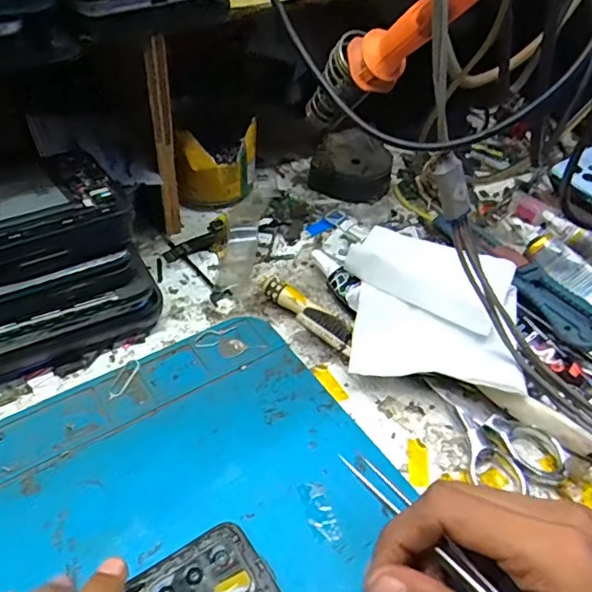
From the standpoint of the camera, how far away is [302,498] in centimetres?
24.9

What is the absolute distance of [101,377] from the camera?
28.8cm

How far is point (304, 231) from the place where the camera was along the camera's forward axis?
0.39m

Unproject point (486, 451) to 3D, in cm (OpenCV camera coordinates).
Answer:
(9.4, 7.7, 26.8)

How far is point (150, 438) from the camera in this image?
26.5 cm

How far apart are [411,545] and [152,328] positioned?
188 millimetres

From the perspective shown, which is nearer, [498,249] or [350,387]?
[350,387]

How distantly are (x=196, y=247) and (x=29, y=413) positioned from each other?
0.485 ft

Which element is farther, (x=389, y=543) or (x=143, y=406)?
(x=143, y=406)

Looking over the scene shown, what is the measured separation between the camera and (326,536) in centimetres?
23.7

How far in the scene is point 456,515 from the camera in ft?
0.61

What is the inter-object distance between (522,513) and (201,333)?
19.1 centimetres

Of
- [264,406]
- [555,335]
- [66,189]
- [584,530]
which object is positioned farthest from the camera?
[555,335]

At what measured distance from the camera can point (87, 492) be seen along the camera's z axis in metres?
0.24

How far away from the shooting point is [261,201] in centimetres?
40.9

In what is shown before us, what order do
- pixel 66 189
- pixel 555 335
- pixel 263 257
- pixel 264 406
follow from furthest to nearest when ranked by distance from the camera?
pixel 263 257 → pixel 555 335 → pixel 264 406 → pixel 66 189

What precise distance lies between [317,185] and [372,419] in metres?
0.21

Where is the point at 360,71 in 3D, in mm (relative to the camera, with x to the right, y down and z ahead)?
(38, -134, 323)

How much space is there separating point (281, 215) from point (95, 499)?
23.1cm

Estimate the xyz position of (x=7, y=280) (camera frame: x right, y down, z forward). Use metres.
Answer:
(-0.128, -0.007, 0.241)

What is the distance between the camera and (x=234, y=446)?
265 millimetres

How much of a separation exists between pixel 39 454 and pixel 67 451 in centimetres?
1.2

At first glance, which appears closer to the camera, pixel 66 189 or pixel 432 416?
pixel 66 189
